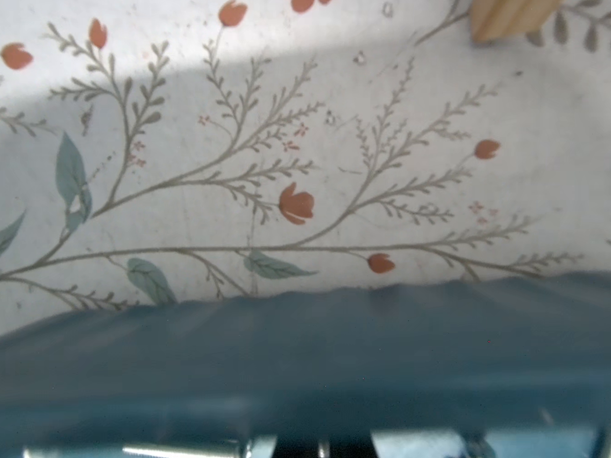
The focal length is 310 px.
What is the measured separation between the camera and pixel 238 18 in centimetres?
9.6

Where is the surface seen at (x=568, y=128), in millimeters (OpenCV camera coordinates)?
(78, -28, 84)

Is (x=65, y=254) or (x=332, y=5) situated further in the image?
(x=65, y=254)

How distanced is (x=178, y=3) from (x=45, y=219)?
3.22 inches

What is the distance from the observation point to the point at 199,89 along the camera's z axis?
102 mm

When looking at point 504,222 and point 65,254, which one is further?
point 65,254

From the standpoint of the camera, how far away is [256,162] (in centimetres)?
10.2

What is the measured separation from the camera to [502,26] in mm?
76

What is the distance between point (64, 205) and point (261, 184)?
6.9cm

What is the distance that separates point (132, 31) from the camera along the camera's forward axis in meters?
0.102

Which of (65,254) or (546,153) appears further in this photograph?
(65,254)

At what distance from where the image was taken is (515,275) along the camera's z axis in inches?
3.63

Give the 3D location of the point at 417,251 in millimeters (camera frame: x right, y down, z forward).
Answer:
(36, 7, 96)

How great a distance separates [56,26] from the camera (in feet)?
0.345

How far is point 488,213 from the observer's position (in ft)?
0.300

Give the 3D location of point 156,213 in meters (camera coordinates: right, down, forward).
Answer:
(-0.050, -0.005, 0.108)

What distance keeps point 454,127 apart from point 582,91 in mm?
37

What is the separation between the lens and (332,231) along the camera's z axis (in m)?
0.100

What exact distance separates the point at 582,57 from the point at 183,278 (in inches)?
5.49

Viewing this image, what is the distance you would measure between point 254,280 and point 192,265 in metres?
0.022
